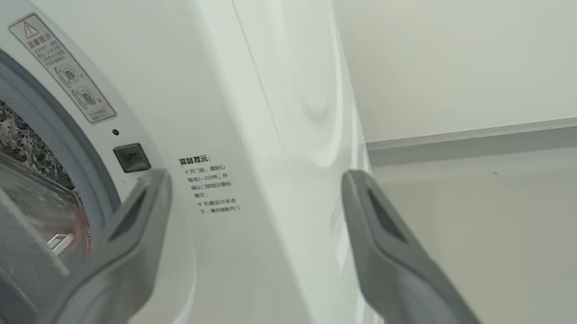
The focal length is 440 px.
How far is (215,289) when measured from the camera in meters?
0.330

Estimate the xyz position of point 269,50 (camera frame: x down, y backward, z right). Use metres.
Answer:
(-0.077, -0.306, -0.014)

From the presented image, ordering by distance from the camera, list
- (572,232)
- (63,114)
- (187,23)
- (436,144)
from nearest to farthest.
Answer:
1. (187,23)
2. (63,114)
3. (572,232)
4. (436,144)

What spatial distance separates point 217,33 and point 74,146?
0.468ft

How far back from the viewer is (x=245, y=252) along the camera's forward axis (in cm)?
30.2

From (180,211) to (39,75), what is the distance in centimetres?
12.8

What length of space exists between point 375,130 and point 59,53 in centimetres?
71.6

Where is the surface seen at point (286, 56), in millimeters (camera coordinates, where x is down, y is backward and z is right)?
(-82, -344, -2)

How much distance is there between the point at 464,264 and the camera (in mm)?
738

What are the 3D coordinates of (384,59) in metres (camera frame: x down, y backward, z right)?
(-0.186, -0.823, 0.170)

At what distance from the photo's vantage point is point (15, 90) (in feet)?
0.908

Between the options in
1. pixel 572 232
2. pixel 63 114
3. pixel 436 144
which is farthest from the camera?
pixel 436 144

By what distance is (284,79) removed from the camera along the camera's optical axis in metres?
0.333

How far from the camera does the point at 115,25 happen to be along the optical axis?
0.225 meters

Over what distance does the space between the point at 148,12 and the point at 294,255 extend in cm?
18.1

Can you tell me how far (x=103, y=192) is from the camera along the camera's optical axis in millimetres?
318

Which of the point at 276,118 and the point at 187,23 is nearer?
the point at 187,23

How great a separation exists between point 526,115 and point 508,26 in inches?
7.07

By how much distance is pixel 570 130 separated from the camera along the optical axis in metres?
0.959

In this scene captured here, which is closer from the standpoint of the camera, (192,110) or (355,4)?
(192,110)

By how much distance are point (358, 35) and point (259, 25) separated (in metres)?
0.550

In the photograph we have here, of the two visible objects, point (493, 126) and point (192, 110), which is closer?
point (192, 110)

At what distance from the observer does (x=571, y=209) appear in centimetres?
78.2
